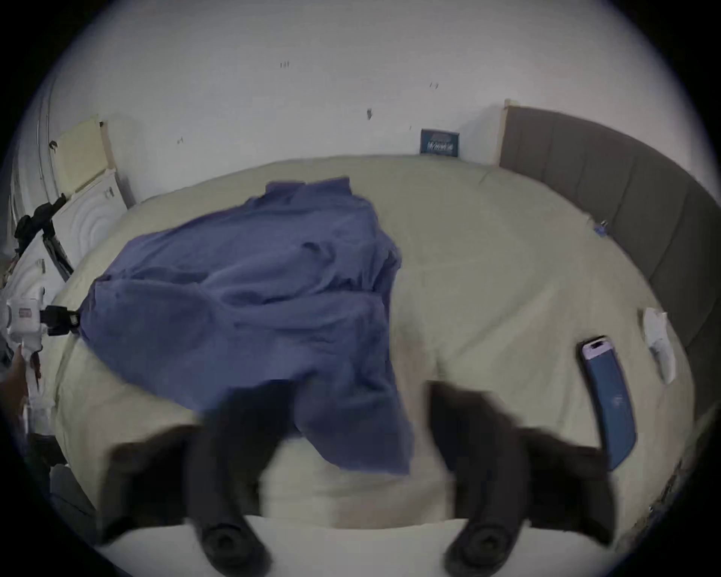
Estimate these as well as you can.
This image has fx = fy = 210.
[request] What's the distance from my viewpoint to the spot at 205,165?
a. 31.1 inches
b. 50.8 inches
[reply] a. 31.1 inches
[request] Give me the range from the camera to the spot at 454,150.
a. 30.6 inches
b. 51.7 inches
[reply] a. 30.6 inches
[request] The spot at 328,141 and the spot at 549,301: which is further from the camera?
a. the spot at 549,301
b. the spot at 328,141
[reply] b. the spot at 328,141
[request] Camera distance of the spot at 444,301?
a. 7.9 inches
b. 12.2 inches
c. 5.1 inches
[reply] a. 7.9 inches
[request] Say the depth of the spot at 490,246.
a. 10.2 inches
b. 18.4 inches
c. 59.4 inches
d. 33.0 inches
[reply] a. 10.2 inches
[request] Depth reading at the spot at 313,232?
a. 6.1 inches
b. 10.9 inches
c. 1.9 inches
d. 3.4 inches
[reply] b. 10.9 inches
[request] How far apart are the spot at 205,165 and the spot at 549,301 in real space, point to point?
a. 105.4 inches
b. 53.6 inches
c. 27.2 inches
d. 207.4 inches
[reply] b. 53.6 inches
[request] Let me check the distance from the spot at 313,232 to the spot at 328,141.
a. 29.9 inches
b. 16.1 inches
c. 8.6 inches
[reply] a. 29.9 inches
